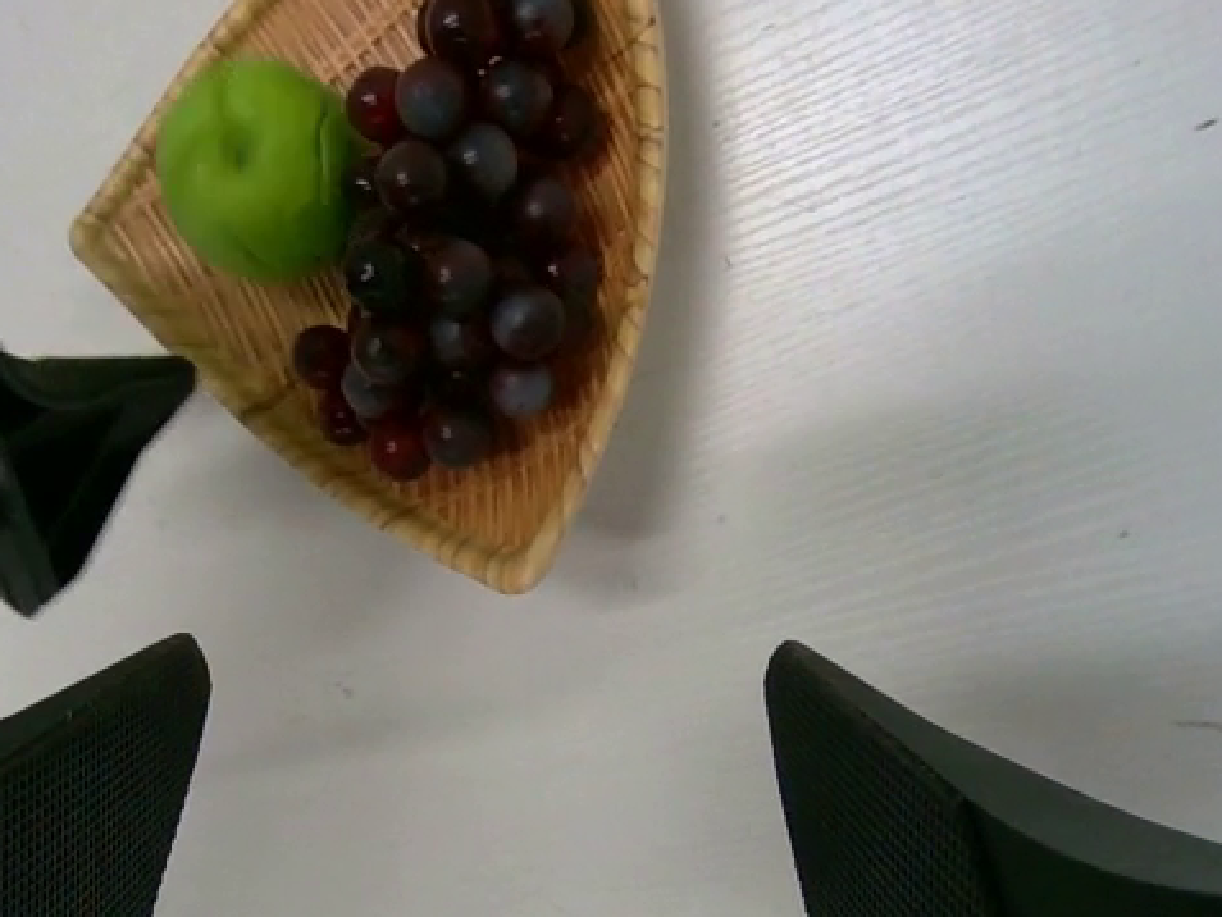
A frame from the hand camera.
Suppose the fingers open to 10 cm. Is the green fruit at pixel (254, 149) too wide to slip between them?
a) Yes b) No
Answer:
b
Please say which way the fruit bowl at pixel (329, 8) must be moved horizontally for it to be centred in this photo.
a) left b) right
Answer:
b
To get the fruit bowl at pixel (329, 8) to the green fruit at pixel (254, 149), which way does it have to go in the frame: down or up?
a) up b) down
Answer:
b
